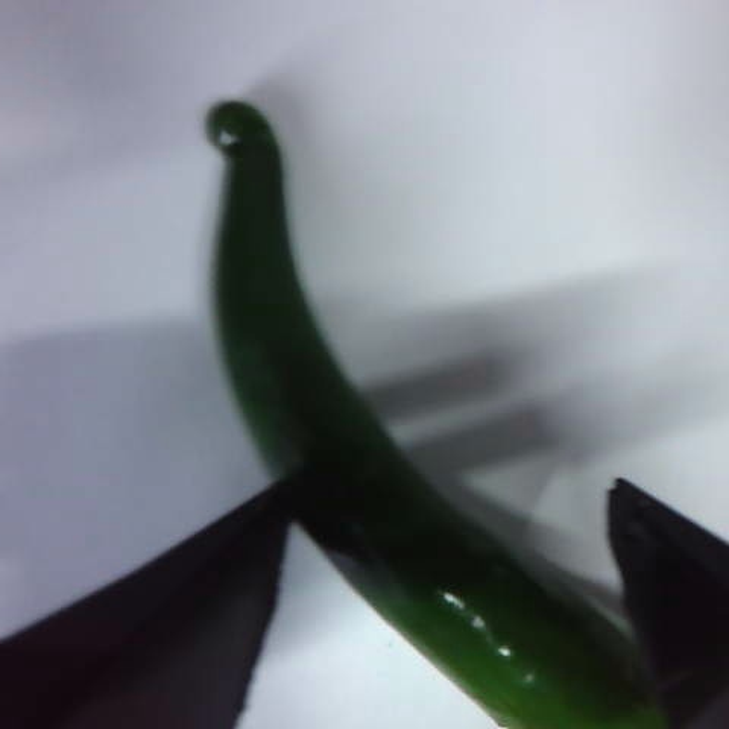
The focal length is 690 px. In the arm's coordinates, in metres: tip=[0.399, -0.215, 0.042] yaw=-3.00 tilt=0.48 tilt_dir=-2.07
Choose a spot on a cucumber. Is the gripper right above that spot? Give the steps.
Cucumber: pixel (360, 471)
Going straight down, the gripper lands at: (448, 504)
Offset right in the image ≈ -0.019 m
Offset up in the image ≈ 0.008 m
Image right, in the arm's axes = (cos(yaw), sin(yaw)) = (cos(-3.00), sin(-3.00)) = (-0.990, -0.141)
Image up, in the arm's axes = (-sin(yaw), cos(yaw)) = (0.141, -0.990)
Move = offset right * image right + offset up * image up = -0.019 * (-0.990, -0.141) + 0.008 * (0.141, -0.990) = (0.020, -0.005) m
Goal = tip + move = (0.399, -0.215) + (0.020, -0.005) = (0.419, -0.220) m
Length of the move = sqrt(0.020^2 + (-0.005)^2) = 0.021 m
Lined up (within 0.02 m)? 0.021 >= 0.02, so no
